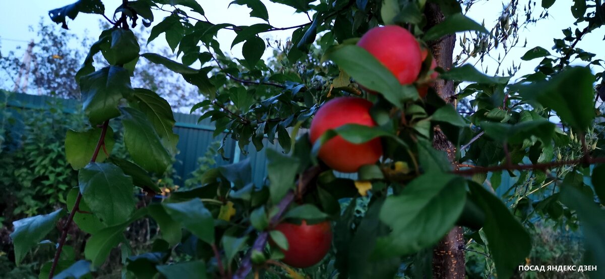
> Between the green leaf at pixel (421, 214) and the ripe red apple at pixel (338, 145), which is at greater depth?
The ripe red apple
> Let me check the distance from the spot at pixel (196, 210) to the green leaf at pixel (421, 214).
~125mm
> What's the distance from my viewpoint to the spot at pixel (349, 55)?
~309mm
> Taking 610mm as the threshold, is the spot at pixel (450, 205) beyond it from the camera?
No
